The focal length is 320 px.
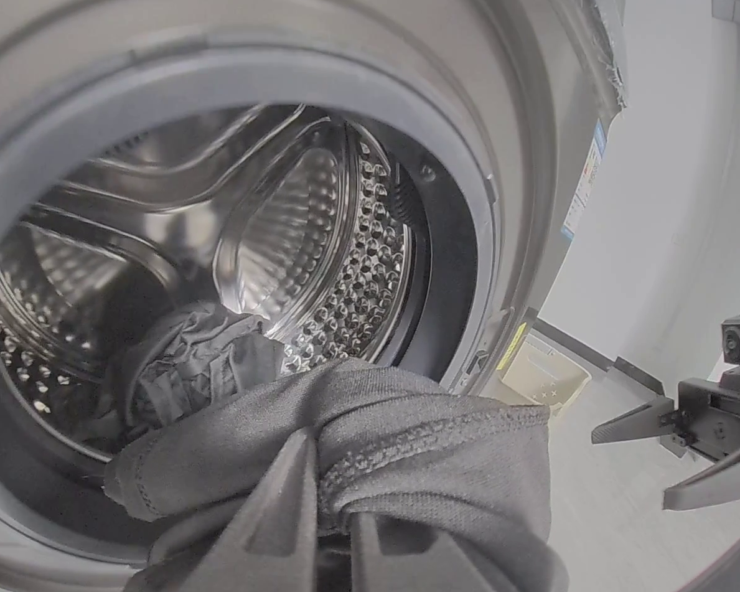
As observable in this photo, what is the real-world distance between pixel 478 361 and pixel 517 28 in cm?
25.9

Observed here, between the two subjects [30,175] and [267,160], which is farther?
[267,160]

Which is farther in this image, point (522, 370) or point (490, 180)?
point (522, 370)

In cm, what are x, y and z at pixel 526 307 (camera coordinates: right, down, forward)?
(14.8, 1.2, 29.7)

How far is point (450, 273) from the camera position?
22.4 centimetres

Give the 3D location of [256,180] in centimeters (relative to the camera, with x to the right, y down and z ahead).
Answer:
(-13.9, -14.1, 36.6)

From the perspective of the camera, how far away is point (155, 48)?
0.176ft

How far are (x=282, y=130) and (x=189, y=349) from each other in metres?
0.285

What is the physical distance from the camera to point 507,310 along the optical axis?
28.1 centimetres

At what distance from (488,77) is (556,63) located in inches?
2.68

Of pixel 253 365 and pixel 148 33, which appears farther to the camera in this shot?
pixel 253 365

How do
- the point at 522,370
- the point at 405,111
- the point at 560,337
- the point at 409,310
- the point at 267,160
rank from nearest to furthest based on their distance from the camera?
the point at 405,111 → the point at 409,310 → the point at 267,160 → the point at 522,370 → the point at 560,337

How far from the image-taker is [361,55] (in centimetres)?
8.9

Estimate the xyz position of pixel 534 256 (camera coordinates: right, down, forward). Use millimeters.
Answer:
(141, -31, 262)

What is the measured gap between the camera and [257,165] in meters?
0.360

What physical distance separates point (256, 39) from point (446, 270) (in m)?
0.185

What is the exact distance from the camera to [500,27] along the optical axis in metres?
0.119

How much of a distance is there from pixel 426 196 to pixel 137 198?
300 mm

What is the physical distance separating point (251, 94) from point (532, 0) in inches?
6.16

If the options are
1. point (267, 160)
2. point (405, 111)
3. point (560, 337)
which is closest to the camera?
point (405, 111)

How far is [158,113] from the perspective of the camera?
6.1 centimetres

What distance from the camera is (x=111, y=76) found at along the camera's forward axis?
0.164 feet

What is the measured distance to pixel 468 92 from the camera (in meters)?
0.132
